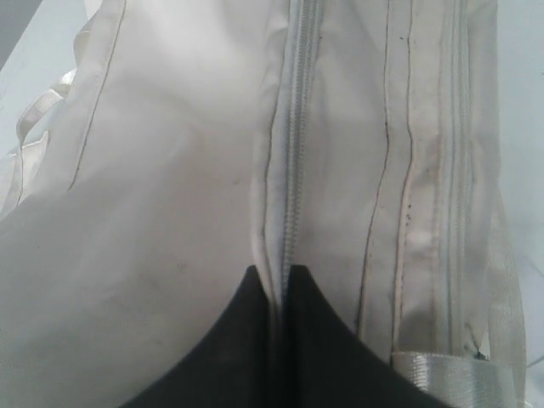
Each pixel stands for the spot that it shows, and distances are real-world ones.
Q1. Distance between point (x=224, y=351) and point (x=307, y=278) please
A rough figure will do.
A1. approximately 4 cm

Q2. In the actual world, point (x=382, y=240) is how far from point (x=377, y=325)? A rough figure will do.
A2. approximately 3 cm

Q3. Estimate the camera's range to point (x=382, y=240). A rough figure will do.
A3. approximately 16 cm

Q4. Compute the depth of point (x=35, y=79) in camera coordinates. A rough figure will do.
A4. approximately 50 cm

Q5. Give me the depth of point (x=224, y=351). A rough figure will do.
A5. approximately 8 cm

Q6. Point (x=137, y=49) is how far from the camera? A rough figure will do.
A6. approximately 29 cm

Q7. How far back from the lens is point (x=377, y=325)? A rough figure will do.
A7. approximately 15 cm

